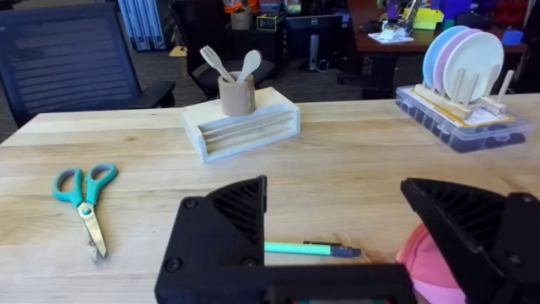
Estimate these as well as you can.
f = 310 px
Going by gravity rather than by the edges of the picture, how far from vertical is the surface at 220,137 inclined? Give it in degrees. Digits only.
4
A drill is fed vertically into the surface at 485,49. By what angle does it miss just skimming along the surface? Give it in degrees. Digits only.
10
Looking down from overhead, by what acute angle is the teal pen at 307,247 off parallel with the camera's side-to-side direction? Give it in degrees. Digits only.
5
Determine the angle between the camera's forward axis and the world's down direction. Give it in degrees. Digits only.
56
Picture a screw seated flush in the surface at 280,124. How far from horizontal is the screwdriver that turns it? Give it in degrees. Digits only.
16
